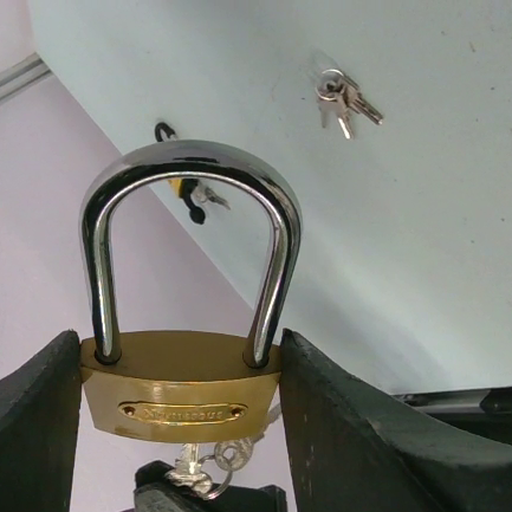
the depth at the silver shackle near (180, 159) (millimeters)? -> 114 mm.
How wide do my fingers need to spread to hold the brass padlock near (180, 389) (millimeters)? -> 50 mm.
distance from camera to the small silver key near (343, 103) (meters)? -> 0.356 m.
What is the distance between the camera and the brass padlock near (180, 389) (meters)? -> 0.143 m.
